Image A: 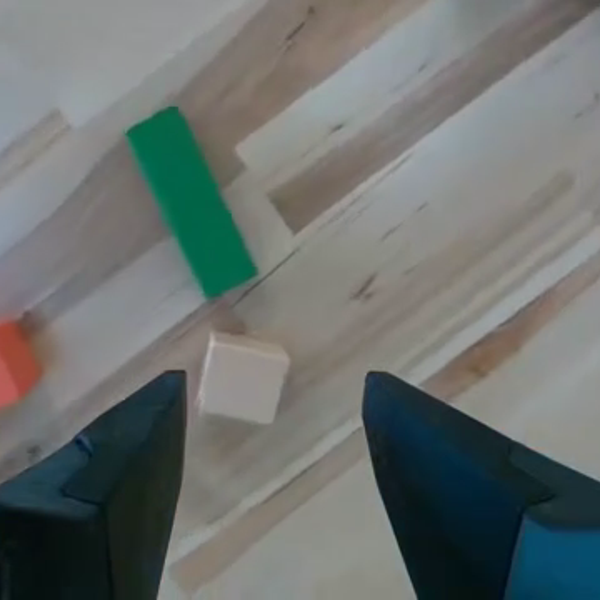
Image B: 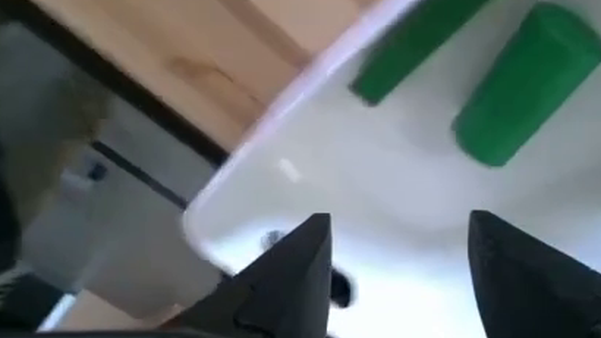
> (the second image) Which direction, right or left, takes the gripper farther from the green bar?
left
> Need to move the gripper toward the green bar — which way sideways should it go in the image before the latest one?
left
